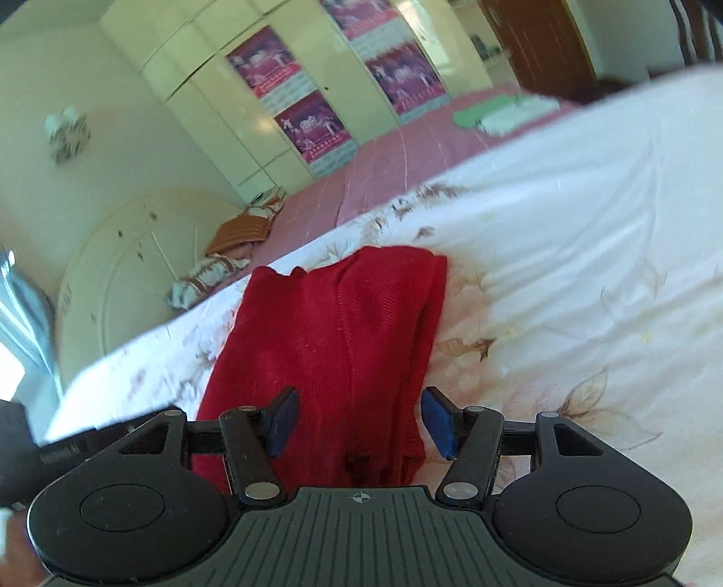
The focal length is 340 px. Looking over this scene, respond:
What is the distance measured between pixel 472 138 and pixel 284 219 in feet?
3.519

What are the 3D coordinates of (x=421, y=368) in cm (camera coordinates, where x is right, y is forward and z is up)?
(3.4, 19.3, -3.3)

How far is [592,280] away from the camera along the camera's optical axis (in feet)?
0.545

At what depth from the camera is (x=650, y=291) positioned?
0.136m

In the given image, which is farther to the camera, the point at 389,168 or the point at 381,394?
the point at 389,168

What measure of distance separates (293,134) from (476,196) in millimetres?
2282

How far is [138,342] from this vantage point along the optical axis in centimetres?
62.0

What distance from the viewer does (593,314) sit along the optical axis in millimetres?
154

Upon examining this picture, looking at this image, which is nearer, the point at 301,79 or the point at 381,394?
the point at 381,394

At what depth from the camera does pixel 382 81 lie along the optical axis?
1.871 meters

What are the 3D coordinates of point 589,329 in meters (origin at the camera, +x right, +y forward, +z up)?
(0.121, 0.150, -0.010)

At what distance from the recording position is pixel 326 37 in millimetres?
1652

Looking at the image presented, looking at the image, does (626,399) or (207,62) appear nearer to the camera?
(626,399)

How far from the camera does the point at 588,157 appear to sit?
0.229 metres

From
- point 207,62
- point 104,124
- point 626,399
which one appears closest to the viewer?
point 626,399

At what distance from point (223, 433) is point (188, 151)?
260.5cm

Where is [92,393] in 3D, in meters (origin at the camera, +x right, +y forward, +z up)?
(-0.660, 0.611, -0.201)

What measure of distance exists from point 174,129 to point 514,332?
2.656 meters

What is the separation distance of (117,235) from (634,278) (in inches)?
72.05

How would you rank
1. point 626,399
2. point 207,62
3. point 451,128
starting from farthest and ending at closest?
point 207,62 > point 451,128 > point 626,399

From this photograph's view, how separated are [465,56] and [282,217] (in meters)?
1.642

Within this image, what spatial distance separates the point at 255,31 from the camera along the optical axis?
1.591 m

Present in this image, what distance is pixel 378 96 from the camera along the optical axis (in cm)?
194.4
